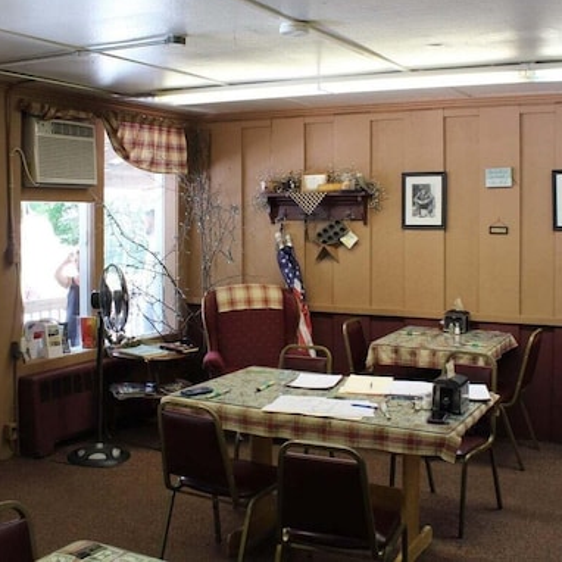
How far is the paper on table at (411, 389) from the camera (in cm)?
400.0
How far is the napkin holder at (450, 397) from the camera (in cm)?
354.5
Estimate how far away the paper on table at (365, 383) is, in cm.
406.8
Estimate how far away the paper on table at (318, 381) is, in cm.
421.5
